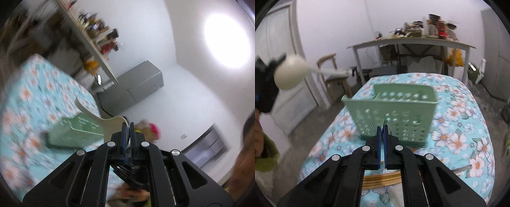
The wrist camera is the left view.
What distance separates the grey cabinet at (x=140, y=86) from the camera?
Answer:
Approximately 2.18 m.
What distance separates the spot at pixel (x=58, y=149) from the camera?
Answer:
Approximately 0.22 m.
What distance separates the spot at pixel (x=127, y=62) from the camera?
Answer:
Approximately 2.35 m.
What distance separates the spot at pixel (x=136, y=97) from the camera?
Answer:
Approximately 2.43 m.
